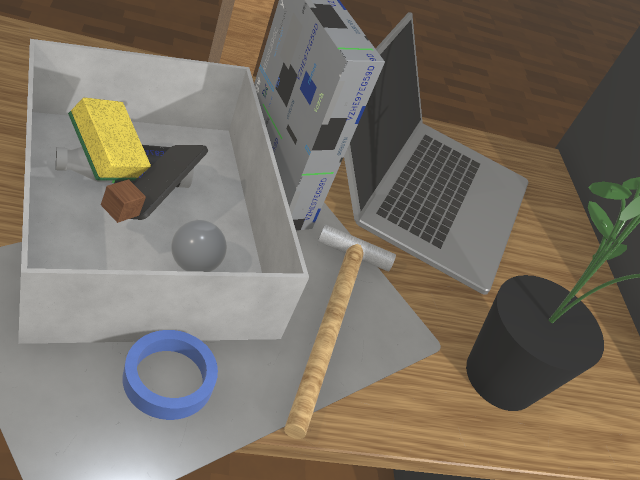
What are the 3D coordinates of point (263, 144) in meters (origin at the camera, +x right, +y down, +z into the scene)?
(-0.076, -0.128, 0.972)

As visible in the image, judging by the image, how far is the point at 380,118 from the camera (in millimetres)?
1118

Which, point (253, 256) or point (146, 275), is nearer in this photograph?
point (146, 275)

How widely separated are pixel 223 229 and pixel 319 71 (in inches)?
10.05

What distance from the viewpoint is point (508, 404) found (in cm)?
91.8

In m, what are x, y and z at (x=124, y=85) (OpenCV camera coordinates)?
(-0.279, -0.221, 1.034)

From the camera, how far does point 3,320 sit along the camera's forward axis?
796 millimetres

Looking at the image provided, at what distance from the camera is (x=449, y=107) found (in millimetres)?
3295

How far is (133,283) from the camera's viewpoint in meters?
0.752

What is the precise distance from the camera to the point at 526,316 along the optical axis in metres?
0.871

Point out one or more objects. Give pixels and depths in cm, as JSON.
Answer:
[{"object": "block", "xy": [123, 200], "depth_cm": 82.7}, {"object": "box", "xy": [313, 96], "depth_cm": 90.2}]

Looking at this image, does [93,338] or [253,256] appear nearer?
[93,338]

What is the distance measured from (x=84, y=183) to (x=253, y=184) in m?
0.226

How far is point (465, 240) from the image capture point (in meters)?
1.124

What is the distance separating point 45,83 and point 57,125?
2.38 inches

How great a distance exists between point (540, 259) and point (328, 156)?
0.436 meters

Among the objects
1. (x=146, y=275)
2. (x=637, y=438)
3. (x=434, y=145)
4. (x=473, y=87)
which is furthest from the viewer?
(x=473, y=87)

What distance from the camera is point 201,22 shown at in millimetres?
3137
